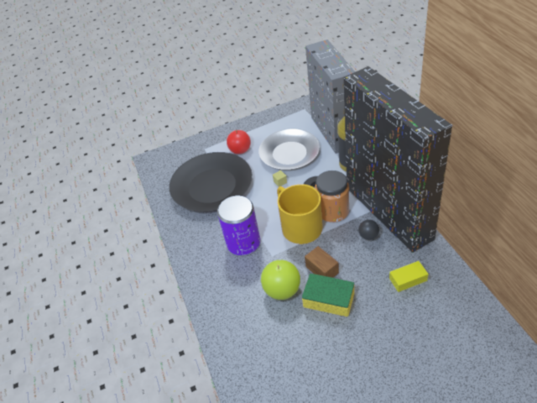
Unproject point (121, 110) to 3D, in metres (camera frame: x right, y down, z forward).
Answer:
(-0.862, -0.533, 3.200)

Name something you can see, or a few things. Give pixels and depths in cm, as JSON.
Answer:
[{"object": "ball", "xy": [368, 229], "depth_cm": 110.0}, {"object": "block", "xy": [408, 276], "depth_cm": 103.0}]

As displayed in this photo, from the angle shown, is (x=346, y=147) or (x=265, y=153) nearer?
(x=346, y=147)

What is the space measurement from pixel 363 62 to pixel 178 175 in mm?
2208

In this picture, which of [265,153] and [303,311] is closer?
[303,311]

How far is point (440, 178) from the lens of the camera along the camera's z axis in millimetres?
976

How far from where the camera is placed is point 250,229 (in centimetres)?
109.3

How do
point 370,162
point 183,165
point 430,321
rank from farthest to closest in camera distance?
point 183,165 → point 370,162 → point 430,321

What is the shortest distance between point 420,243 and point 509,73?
0.49 m

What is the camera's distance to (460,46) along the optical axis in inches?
55.40

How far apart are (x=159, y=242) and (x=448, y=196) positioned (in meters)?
1.29

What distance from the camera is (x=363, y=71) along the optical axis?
102.6 cm

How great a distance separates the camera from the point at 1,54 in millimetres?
3847

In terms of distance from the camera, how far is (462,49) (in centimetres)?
140.1

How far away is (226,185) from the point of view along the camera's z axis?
1.29m

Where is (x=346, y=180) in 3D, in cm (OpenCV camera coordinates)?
(15.9, -4.4, 112.0)

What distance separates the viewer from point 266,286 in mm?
1021

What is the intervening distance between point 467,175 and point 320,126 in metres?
0.52
